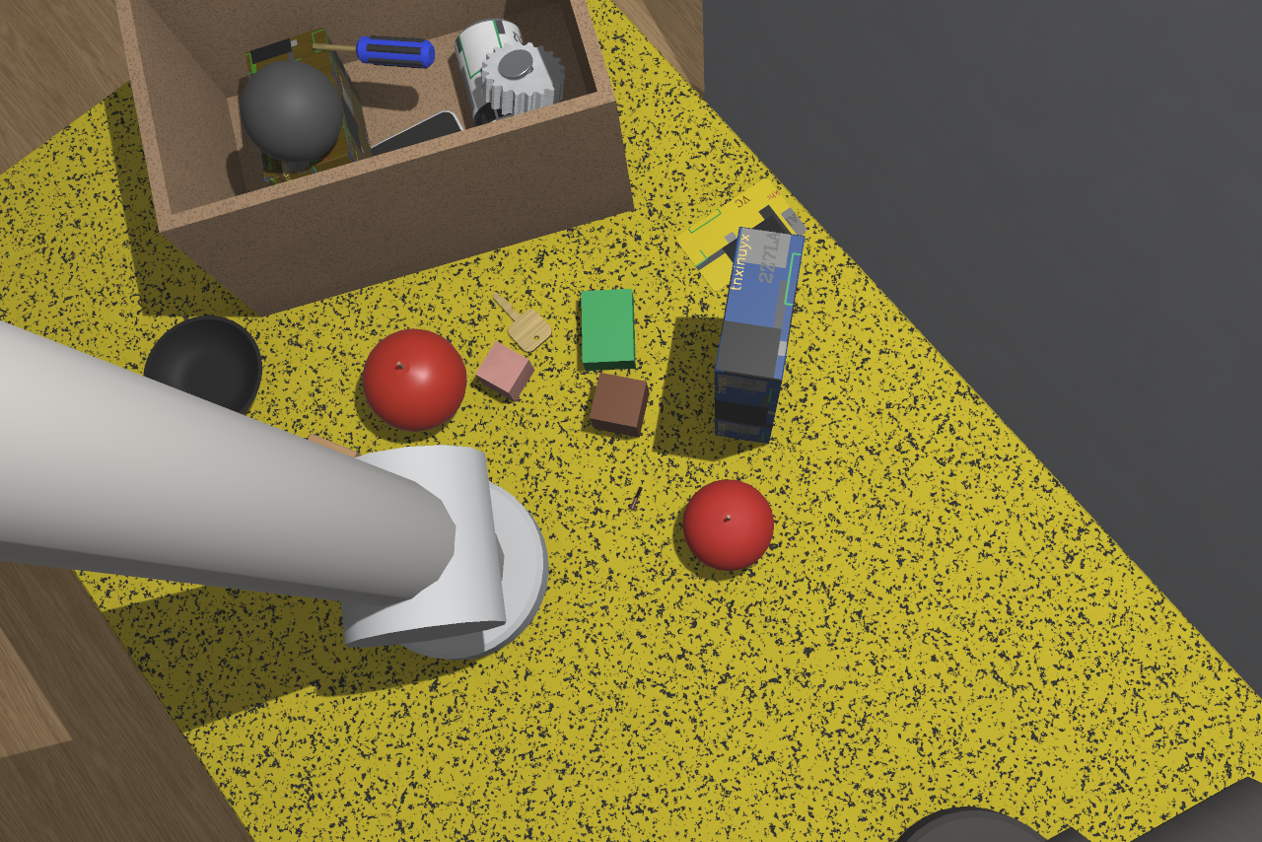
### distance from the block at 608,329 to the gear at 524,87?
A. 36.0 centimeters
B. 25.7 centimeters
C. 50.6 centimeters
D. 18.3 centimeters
D

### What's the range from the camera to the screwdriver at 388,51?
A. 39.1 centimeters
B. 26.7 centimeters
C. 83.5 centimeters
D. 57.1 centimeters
C

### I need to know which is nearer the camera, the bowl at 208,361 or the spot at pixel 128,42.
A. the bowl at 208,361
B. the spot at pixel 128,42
B

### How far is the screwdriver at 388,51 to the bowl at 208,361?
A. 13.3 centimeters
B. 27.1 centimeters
B

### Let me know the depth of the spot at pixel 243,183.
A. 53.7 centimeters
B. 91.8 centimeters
B

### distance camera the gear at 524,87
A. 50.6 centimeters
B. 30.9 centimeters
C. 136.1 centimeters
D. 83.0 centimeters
D

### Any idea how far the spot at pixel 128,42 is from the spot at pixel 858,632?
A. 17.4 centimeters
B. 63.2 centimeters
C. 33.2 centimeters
B

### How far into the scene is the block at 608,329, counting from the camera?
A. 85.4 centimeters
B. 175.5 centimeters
A

